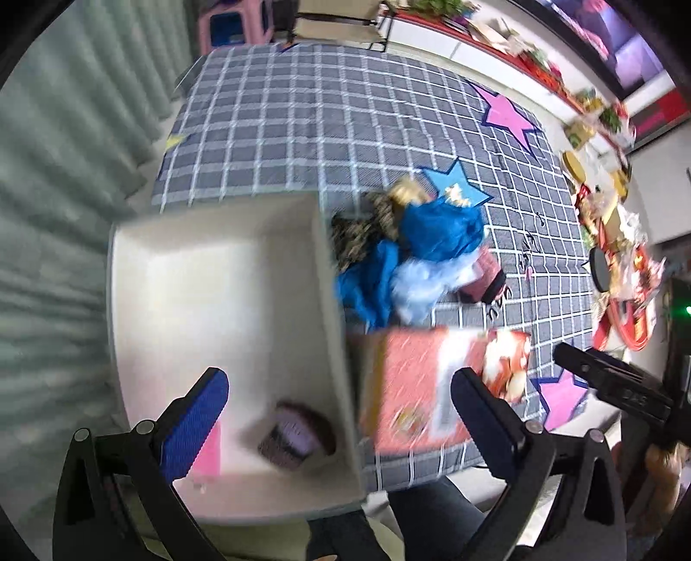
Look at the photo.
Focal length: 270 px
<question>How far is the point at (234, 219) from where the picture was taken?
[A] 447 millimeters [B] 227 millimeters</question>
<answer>[B]</answer>
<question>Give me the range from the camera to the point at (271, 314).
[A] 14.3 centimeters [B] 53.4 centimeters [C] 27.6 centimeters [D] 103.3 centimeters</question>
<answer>[C]</answer>
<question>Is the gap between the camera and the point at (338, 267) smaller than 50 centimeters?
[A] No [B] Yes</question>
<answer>[B]</answer>
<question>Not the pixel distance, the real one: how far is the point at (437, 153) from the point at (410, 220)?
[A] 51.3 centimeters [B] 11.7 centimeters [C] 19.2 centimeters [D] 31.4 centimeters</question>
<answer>[C]</answer>
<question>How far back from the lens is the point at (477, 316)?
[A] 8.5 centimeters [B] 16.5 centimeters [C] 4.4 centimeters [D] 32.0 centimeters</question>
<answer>[D]</answer>
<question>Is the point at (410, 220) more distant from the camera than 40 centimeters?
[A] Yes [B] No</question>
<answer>[B]</answer>
